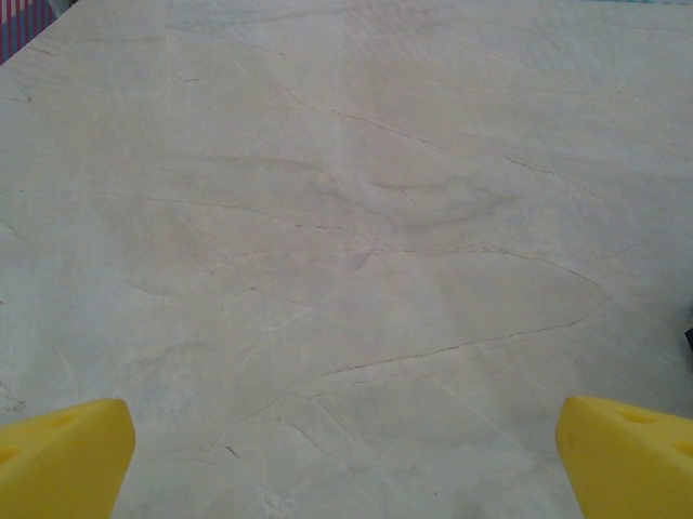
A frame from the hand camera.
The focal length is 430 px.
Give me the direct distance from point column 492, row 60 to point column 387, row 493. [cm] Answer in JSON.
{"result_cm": 27.3}
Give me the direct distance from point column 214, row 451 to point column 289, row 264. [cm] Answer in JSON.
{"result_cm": 7.8}
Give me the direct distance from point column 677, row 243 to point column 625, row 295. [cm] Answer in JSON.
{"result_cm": 4.4}
